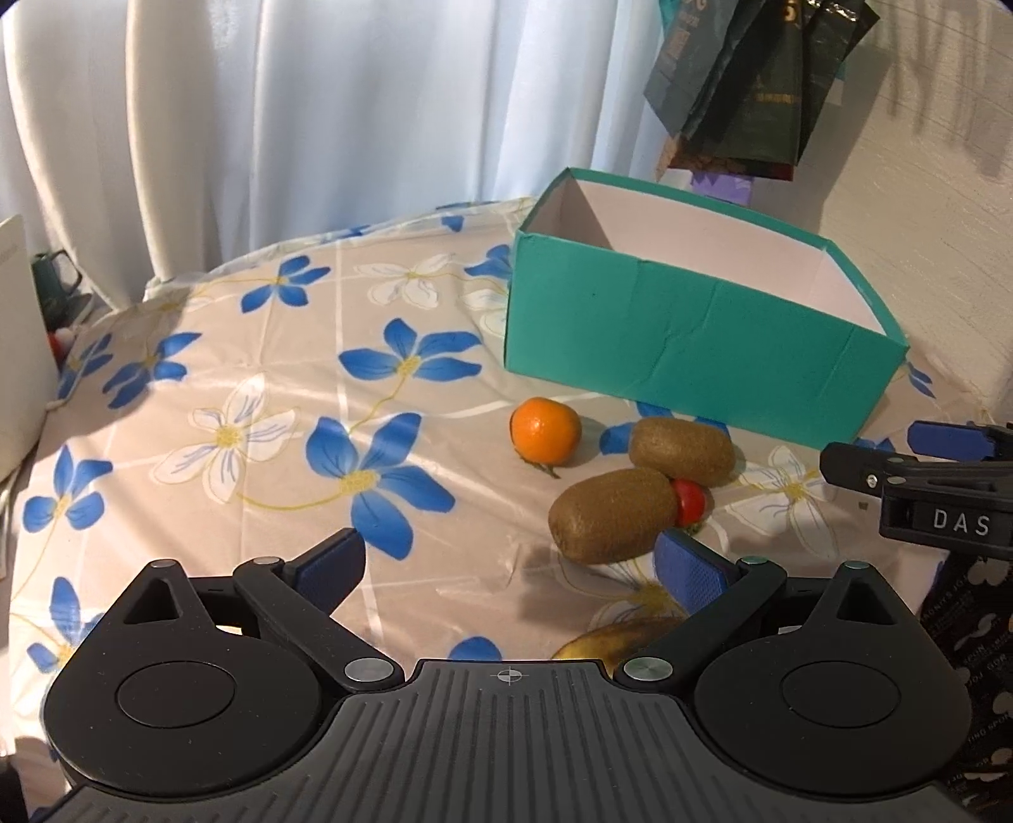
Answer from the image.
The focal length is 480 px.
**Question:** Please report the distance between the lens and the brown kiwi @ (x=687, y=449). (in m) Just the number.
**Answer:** 0.260

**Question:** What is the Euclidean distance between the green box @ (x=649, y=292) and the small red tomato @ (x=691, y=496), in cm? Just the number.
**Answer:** 12.3

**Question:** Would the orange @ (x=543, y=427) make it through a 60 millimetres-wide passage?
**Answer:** yep

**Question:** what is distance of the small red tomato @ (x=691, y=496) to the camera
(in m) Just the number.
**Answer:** 0.254

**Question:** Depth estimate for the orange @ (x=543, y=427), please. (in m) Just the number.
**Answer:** 0.265

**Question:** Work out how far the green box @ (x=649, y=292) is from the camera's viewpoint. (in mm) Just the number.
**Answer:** 273

